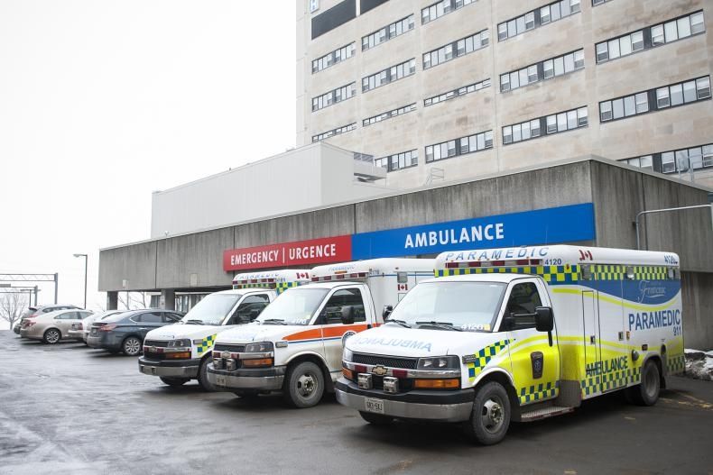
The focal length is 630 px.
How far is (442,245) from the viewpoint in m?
18.5

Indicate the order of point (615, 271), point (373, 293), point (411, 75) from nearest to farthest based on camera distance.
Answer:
point (615, 271) < point (373, 293) < point (411, 75)

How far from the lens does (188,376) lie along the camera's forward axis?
1245 centimetres

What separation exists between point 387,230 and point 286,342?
1036 cm

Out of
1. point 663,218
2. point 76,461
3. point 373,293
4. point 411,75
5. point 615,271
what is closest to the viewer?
point 76,461

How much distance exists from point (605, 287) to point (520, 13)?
118 feet

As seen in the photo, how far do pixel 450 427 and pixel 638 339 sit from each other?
3721 millimetres

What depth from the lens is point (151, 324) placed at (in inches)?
848

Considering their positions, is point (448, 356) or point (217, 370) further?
point (217, 370)

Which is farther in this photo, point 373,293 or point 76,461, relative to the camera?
point 373,293

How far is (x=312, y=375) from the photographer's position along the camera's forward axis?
10.9 m

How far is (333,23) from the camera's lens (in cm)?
5706

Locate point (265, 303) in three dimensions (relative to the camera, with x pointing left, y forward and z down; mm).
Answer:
(1979, 13711, 1437)

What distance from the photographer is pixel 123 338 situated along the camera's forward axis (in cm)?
2109

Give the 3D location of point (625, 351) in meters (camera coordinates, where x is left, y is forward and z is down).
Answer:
(-4.18, 9.78, 1.77)

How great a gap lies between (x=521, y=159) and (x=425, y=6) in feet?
50.5

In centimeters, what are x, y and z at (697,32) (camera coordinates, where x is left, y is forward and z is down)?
(-1767, 3259, -1063)

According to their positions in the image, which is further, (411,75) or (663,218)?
(411,75)

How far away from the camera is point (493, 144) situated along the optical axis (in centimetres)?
4253

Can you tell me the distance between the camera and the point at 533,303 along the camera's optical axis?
8.55m

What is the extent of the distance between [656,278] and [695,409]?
2225 mm

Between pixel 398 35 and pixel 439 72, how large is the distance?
20.5 feet

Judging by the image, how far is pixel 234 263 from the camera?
27625 millimetres
